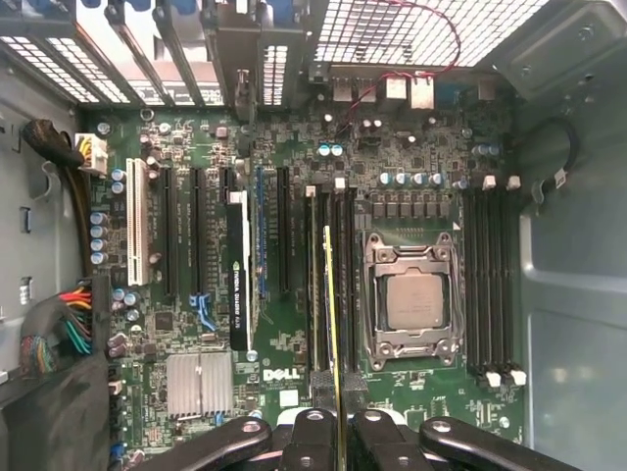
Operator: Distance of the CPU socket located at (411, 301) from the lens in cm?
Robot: Approximately 29.0 centimeters.
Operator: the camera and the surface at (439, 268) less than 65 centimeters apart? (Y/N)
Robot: Y.
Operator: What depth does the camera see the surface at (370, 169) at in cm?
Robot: Approximately 29.4 centimeters.
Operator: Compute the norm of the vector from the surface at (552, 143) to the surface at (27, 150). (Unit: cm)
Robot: Approximately 33.3 centimeters.
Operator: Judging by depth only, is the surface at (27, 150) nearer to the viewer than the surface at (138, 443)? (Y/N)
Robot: Y.
